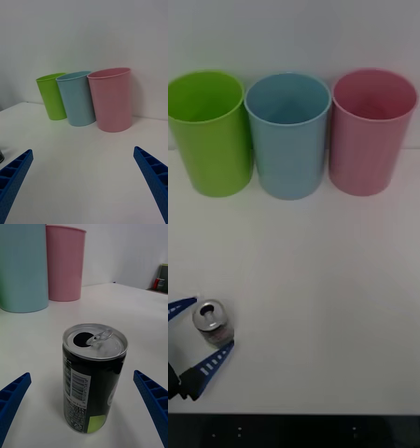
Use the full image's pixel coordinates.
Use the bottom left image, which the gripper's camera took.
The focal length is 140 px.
The estimated length of the can seen at (x=94, y=374) is 4.4 inches.
Width-wise, the can seen at (x=94, y=374) comes in at 1.9 inches.
The distance from the camera to the can seen at (x=94, y=374) is 3.8 inches.
